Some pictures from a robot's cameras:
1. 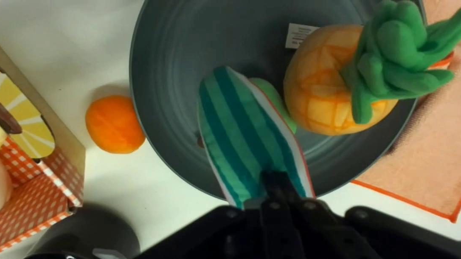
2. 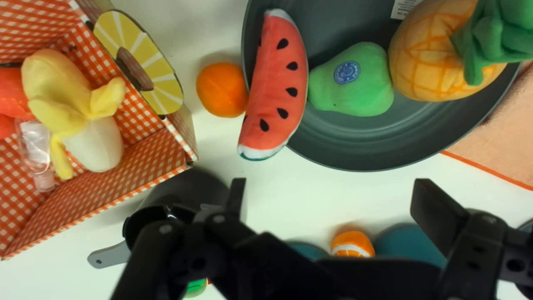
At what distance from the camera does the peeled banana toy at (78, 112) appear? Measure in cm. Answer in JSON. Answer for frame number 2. {"estimate_cm": 29.2}
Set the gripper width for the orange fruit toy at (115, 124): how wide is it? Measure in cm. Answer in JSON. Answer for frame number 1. {"estimate_cm": 4.6}
